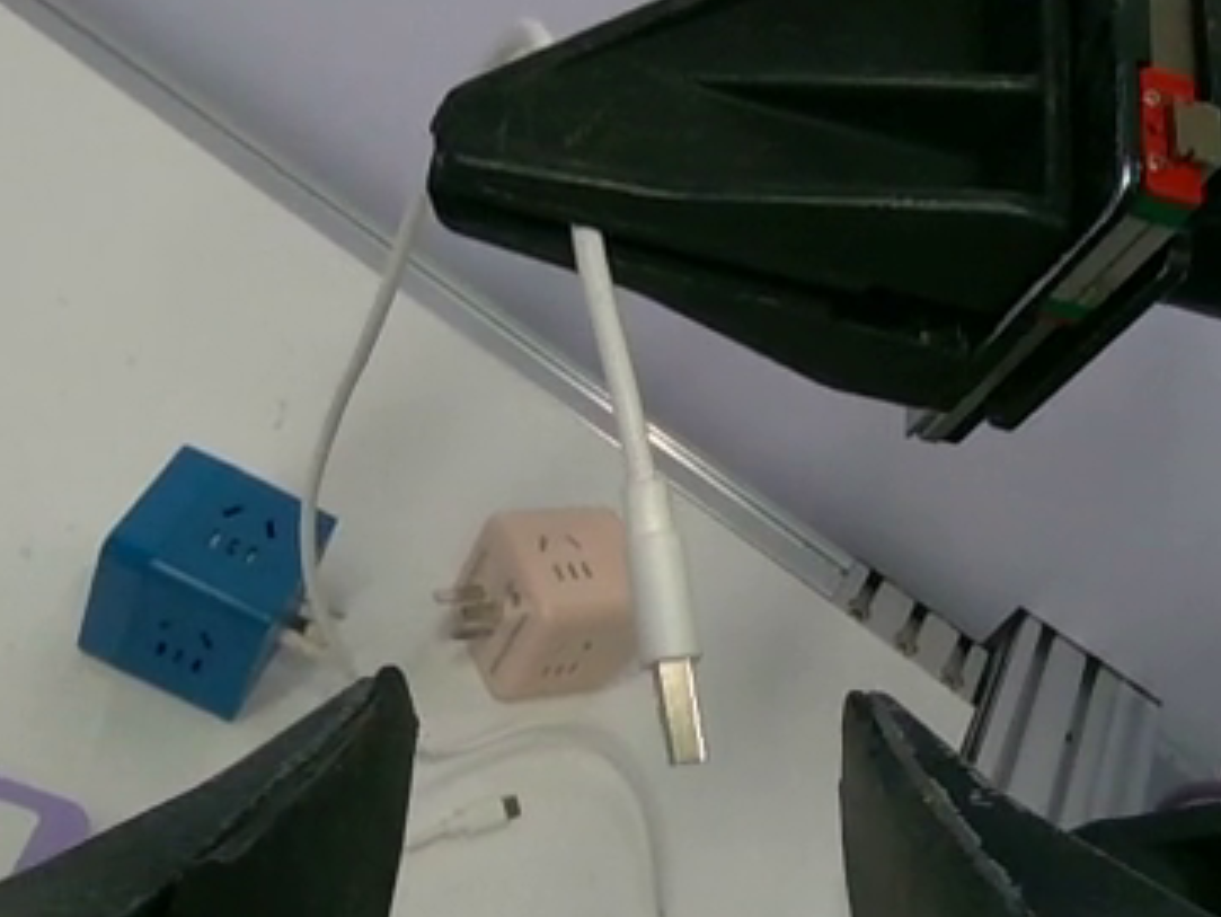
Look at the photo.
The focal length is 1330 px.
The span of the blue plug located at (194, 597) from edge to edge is 6.2 cm.
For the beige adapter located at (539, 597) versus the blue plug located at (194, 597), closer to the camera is the blue plug.
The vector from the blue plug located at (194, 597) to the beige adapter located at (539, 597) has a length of 12.3 cm.
